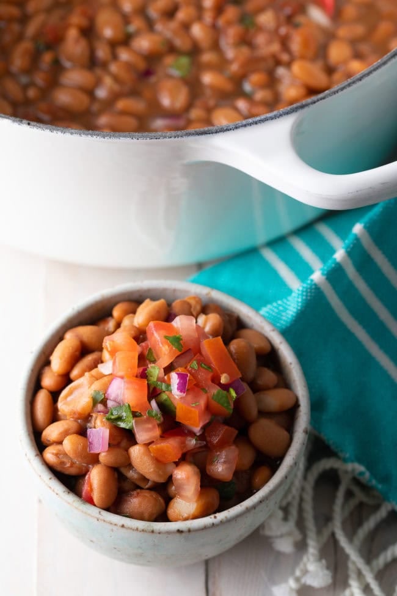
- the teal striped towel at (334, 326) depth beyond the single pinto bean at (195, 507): 8.9 cm
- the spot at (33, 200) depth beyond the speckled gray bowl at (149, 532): 8.7 cm
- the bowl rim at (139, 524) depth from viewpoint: 43.3 cm
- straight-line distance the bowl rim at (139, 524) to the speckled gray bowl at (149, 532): 0.5 cm
